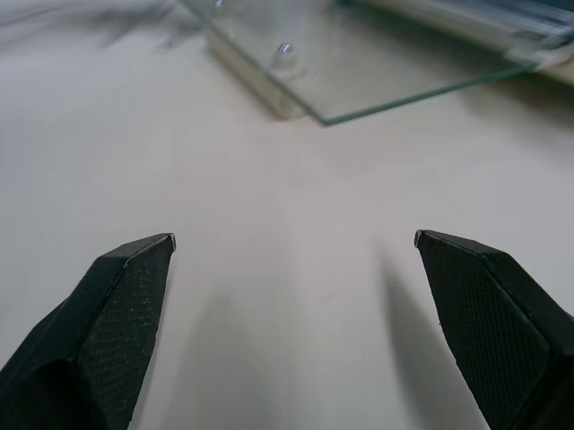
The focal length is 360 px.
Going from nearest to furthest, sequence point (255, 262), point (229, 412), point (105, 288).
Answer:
point (105, 288), point (229, 412), point (255, 262)

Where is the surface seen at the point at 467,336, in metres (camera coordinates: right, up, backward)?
(0.040, -0.027, -0.076)

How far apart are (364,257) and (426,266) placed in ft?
0.089

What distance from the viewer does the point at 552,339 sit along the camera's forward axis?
0.182ft

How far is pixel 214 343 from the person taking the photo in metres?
0.106

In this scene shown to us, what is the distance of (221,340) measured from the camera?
4.20 inches

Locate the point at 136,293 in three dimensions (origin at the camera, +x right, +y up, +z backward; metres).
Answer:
(-0.031, -0.017, -0.075)

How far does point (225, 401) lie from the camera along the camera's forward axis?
94 millimetres

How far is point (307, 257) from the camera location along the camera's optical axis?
128 millimetres

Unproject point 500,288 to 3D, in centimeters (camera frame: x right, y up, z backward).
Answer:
(4.1, -1.4, -6.6)

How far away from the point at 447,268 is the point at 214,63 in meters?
0.231

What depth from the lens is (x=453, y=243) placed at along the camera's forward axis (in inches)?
3.37

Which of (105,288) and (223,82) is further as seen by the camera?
(223,82)

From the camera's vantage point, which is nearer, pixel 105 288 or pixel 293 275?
pixel 105 288

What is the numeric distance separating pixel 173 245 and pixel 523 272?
0.089m

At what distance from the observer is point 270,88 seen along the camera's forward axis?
8.10 inches

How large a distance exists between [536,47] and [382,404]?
0.186m

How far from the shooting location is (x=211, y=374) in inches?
3.92

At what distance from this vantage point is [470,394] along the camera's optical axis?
0.088 meters

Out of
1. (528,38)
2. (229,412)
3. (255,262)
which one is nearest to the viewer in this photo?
(229,412)

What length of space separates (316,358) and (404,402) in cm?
2.5

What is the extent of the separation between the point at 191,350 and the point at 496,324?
0.080 m

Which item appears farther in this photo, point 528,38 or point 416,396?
point 528,38
